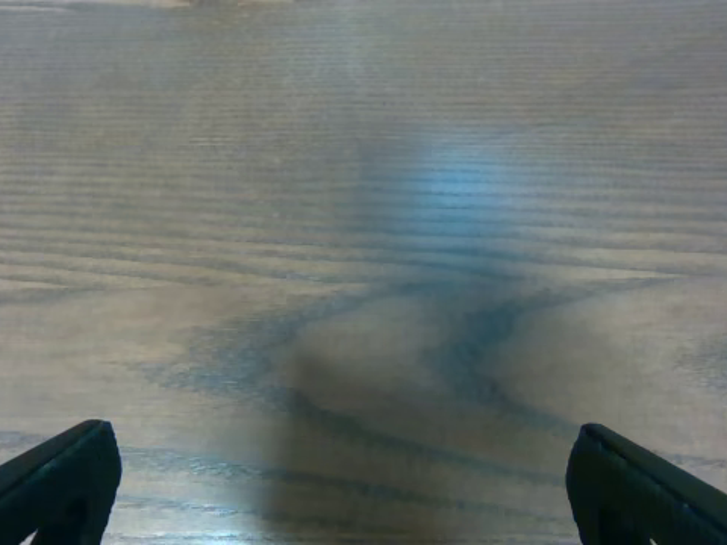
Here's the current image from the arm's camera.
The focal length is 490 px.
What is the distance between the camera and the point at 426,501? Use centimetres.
Approx. 18.1 centimetres
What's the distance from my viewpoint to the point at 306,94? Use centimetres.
Approx. 25.7 centimetres
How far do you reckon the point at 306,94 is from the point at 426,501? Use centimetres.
Approx. 20.0 centimetres
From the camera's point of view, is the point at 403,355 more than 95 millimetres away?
Yes
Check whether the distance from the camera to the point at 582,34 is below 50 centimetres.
Yes
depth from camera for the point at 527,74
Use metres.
Approx. 0.260 metres
